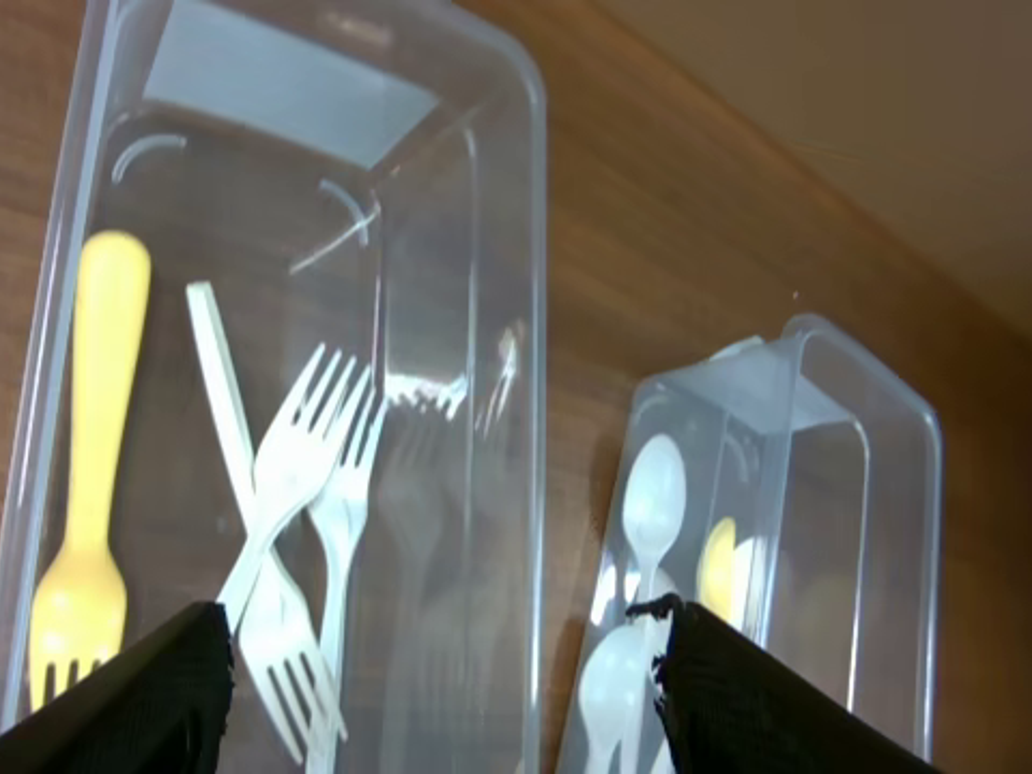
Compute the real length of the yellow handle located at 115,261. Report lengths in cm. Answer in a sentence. From one end to the other, the yellow handle located at 115,261 is roughly 10.3 centimetres.
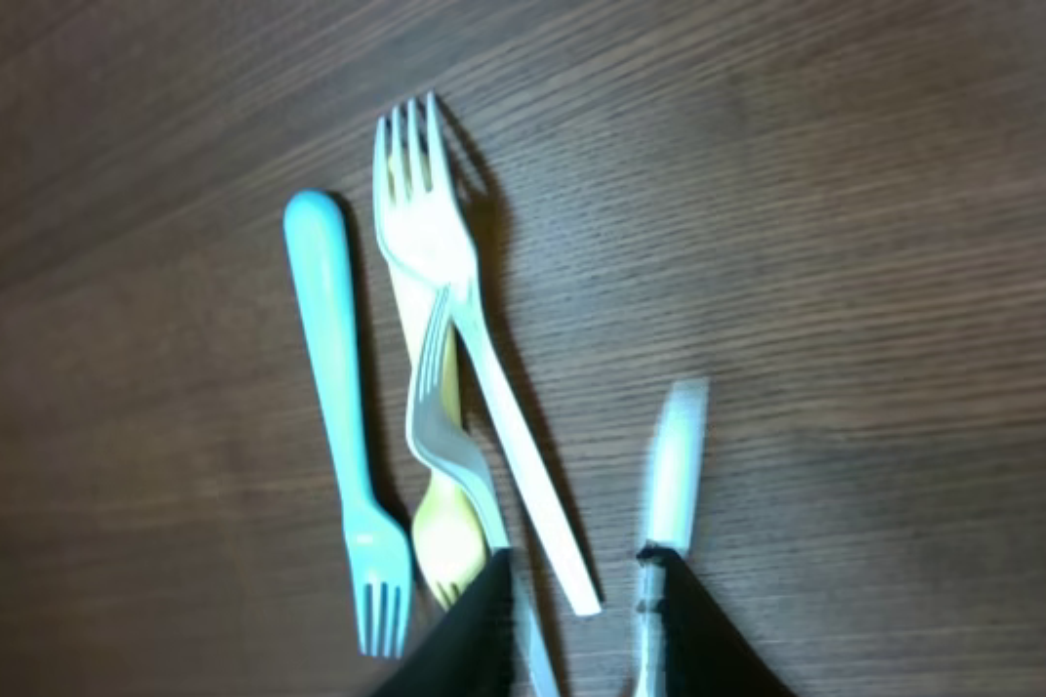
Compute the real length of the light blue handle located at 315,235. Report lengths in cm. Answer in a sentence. From one end to the other, the light blue handle located at 315,235 is roughly 10.2 centimetres.
